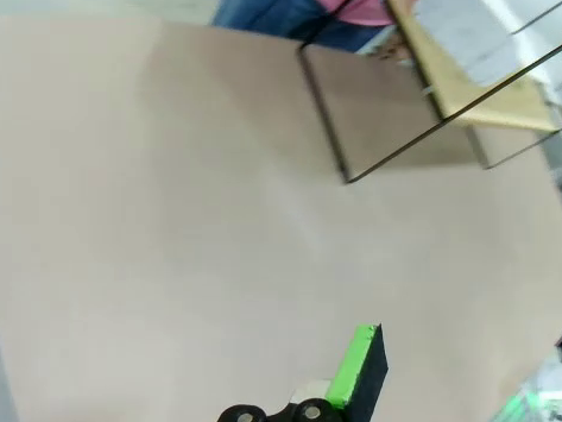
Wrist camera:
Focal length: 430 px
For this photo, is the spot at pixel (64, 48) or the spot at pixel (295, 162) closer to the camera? spot at pixel (64, 48)
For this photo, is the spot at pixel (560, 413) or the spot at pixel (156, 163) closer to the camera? spot at pixel (156, 163)
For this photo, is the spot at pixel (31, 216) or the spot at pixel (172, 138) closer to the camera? spot at pixel (31, 216)
